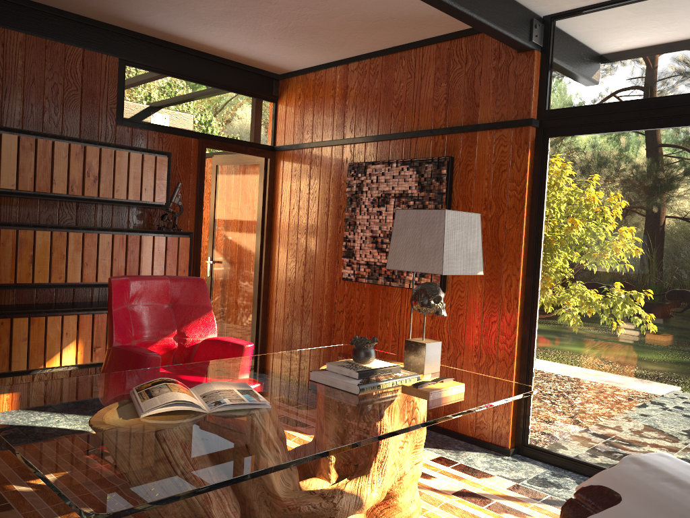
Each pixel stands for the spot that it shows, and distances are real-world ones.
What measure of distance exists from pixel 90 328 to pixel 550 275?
284cm

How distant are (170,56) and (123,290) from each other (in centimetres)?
209

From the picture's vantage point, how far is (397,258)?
267 centimetres

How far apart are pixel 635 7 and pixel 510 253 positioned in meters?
1.45

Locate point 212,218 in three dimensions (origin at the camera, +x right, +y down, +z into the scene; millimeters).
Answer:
(-1219, -375, 5502)

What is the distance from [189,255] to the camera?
4.28 meters

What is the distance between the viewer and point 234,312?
535 centimetres

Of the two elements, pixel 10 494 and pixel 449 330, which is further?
pixel 449 330

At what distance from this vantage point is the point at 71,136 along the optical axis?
3939mm

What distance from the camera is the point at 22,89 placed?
372cm

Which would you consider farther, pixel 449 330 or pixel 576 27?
pixel 449 330

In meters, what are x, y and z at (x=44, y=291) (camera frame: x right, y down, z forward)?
(-1.95, 0.21, 3.88)

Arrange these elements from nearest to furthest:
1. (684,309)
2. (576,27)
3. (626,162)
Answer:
(684,309)
(626,162)
(576,27)

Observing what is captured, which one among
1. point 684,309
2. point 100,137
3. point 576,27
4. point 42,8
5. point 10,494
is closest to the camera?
point 10,494

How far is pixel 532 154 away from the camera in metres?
3.50

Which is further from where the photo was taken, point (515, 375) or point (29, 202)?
point (29, 202)

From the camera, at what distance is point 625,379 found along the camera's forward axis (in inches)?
124

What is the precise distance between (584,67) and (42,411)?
3.11 meters

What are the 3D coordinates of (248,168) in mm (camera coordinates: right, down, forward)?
(-851, -792, 5260)

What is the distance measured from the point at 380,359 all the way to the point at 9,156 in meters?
2.39

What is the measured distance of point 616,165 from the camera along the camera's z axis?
3.19 meters

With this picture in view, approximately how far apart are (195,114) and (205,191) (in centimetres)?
140

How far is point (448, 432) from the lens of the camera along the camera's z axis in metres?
3.81
